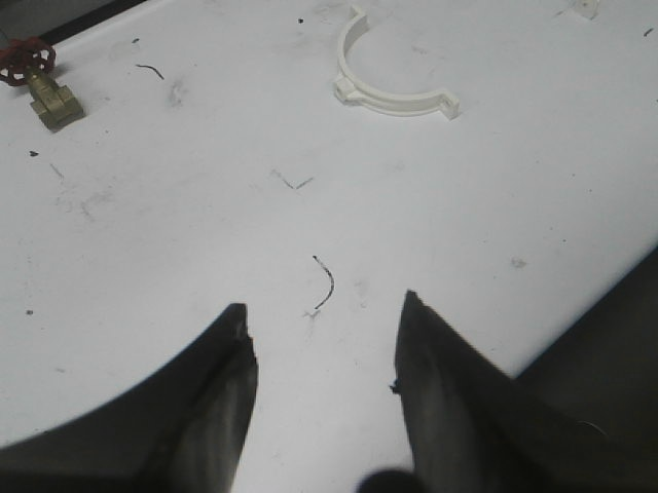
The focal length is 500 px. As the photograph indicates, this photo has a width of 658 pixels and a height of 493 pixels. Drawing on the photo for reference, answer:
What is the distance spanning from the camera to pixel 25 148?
1.416ft

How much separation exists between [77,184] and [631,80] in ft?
1.59

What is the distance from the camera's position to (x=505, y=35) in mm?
483

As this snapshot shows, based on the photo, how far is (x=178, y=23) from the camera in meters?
0.50

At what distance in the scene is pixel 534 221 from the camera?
15.19 inches

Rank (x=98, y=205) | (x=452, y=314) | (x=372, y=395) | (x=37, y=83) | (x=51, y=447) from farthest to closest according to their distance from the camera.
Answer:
(x=37, y=83), (x=98, y=205), (x=452, y=314), (x=372, y=395), (x=51, y=447)

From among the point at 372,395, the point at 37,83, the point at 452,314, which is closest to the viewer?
the point at 372,395

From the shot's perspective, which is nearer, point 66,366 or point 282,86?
point 66,366

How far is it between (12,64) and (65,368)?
0.27m

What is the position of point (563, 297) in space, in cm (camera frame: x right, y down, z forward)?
(16.4, 5.2, 35.6)

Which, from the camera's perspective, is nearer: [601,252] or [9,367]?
[9,367]

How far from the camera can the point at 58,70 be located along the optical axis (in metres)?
0.47

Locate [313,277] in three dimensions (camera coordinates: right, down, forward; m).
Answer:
(-0.012, 0.040, 0.368)

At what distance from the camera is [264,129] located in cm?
43.6

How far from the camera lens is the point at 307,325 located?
0.35 m

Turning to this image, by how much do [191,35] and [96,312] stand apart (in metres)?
0.28

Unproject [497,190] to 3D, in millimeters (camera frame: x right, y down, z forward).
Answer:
(132, -26, 400)

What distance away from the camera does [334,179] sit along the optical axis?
40.9 cm

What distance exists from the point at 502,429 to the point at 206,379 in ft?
0.15

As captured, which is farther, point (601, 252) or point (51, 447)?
point (601, 252)

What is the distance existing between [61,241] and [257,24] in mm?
274

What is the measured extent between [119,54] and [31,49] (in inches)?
2.94

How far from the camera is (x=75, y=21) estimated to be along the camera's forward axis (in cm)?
50.1
